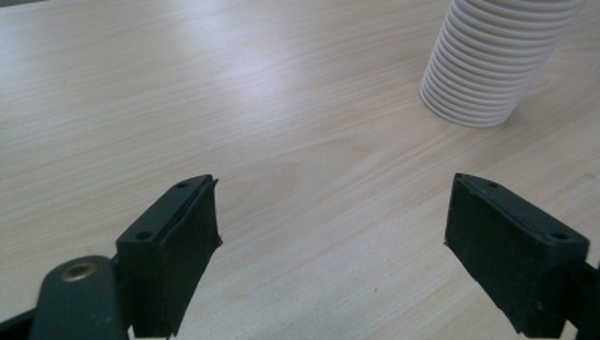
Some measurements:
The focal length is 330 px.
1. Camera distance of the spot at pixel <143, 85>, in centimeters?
27.1 centimeters
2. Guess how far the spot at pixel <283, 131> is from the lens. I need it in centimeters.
24.0 centimeters
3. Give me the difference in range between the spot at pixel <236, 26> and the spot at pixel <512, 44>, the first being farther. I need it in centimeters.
14.0 centimeters
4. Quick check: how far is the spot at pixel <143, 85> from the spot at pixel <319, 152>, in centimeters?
16.1 centimeters
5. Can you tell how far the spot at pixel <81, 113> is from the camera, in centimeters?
24.7 centimeters
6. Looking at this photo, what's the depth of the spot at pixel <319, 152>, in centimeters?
22.7 centimeters
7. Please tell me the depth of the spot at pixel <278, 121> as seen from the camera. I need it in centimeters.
24.7 centimeters
